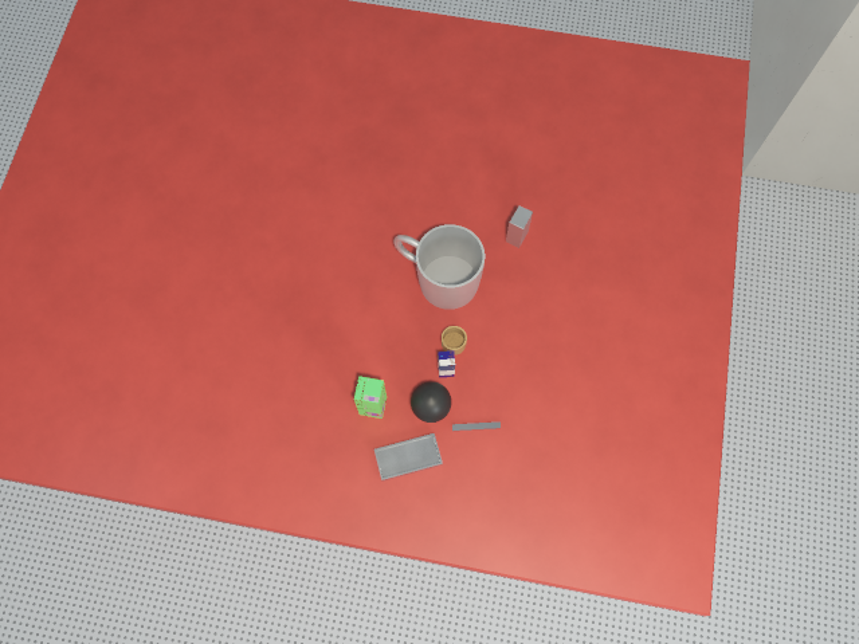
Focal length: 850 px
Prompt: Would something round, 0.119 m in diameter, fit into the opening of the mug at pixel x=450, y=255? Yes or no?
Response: no

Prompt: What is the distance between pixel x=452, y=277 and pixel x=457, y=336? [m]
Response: 0.085 m

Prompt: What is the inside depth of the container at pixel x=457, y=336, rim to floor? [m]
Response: 0.019 m

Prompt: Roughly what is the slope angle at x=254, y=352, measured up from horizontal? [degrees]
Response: 0°

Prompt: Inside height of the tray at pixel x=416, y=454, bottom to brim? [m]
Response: 0.008 m

